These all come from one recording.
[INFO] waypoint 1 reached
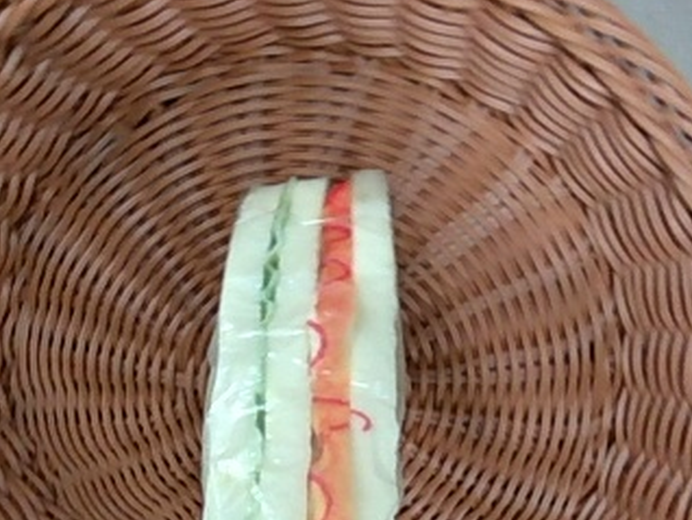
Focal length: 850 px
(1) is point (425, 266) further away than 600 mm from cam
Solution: No
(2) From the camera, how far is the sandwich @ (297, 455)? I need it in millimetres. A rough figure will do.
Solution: 207
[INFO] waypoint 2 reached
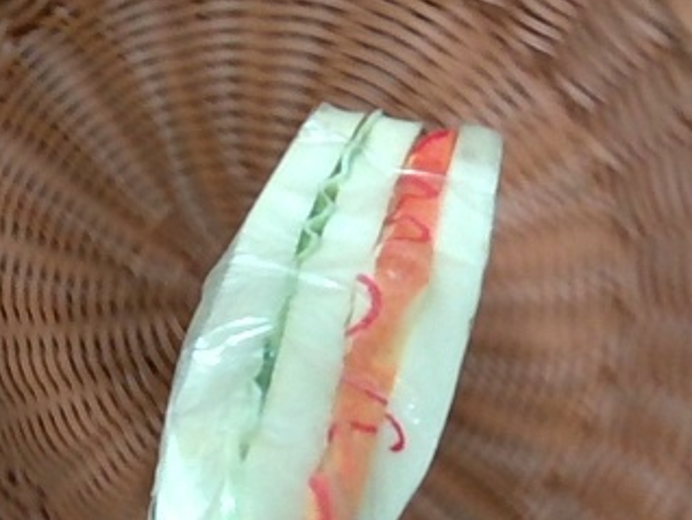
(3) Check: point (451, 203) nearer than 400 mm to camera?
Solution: Yes
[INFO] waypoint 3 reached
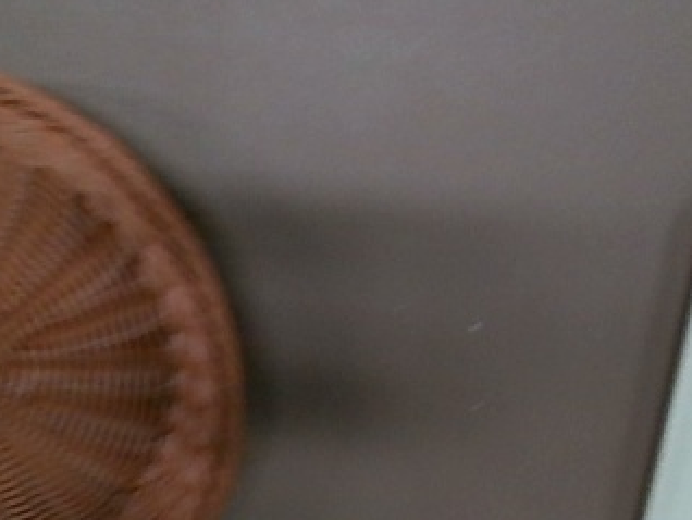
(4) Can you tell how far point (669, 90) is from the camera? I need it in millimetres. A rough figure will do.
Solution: 406
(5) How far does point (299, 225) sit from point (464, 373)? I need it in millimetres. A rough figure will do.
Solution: 113
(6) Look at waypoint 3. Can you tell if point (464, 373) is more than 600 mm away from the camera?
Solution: No
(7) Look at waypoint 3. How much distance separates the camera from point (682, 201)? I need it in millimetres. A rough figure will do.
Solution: 416
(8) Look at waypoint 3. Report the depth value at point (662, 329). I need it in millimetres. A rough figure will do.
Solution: 429
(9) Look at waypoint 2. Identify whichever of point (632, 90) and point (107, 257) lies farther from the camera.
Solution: point (107, 257)
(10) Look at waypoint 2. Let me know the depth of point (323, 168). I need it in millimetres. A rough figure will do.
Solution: 170
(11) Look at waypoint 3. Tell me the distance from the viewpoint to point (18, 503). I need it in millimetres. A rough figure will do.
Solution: 422
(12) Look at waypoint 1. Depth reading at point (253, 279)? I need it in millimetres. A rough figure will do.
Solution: 245
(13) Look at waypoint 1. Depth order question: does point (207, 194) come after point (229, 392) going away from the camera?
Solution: Yes
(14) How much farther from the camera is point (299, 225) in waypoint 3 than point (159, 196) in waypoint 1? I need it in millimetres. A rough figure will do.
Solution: 121
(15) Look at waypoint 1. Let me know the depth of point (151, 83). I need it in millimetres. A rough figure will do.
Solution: 284
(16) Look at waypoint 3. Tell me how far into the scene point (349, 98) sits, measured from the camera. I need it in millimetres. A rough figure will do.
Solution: 402
